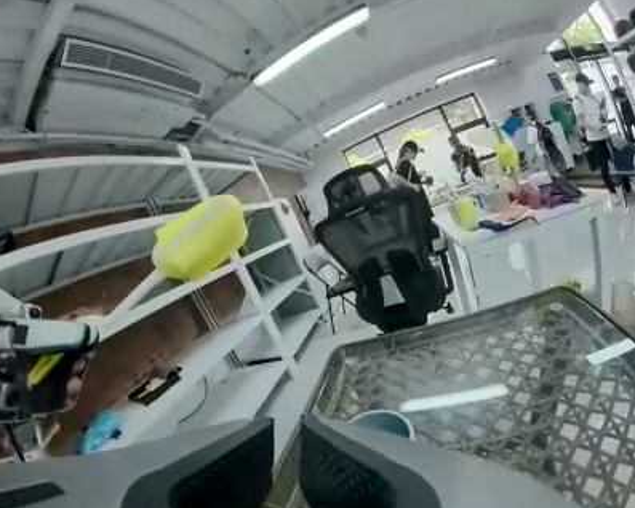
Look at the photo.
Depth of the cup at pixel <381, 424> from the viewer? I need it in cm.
20.4
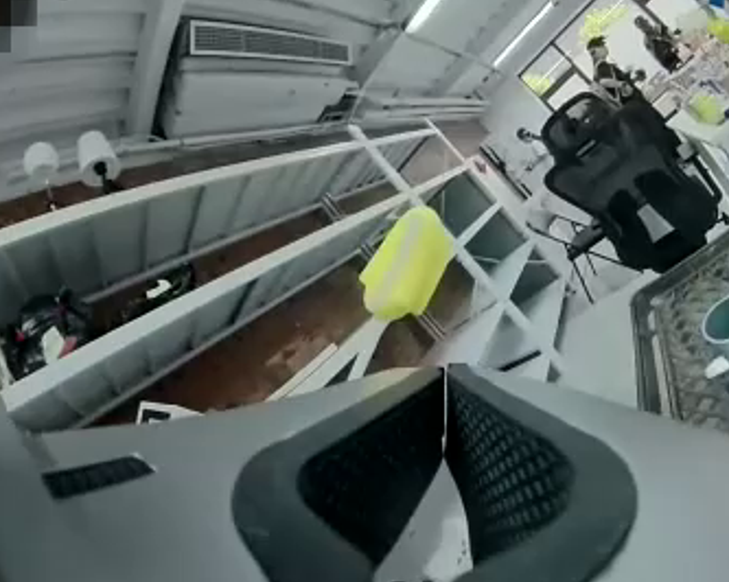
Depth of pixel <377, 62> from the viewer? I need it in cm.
229.5
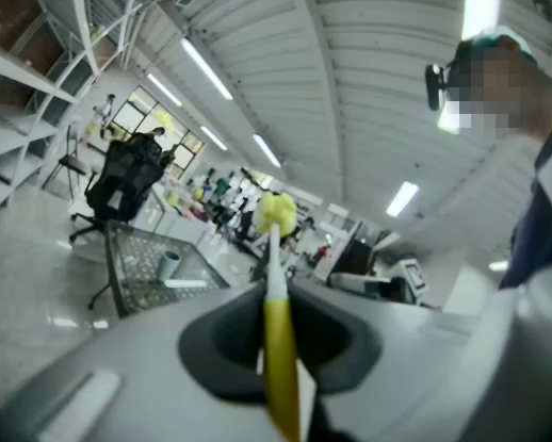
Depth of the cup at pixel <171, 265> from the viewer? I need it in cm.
53.9
